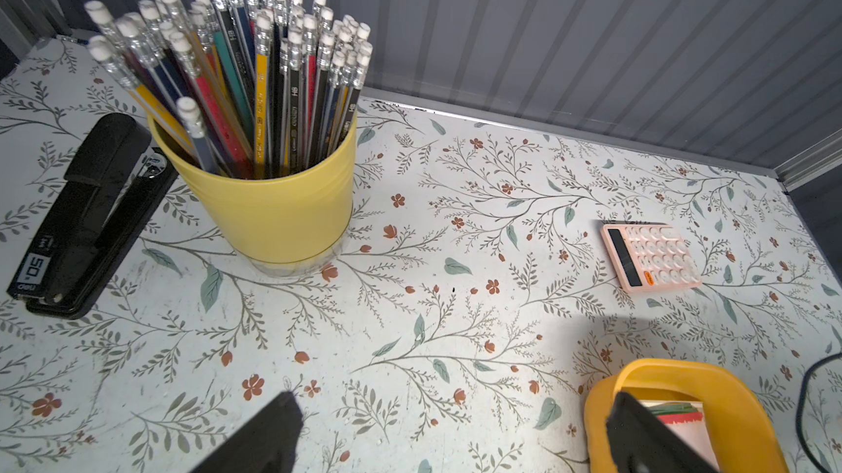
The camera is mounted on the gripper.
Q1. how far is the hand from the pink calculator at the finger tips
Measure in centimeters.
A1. 41.6

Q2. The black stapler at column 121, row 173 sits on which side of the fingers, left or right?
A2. left

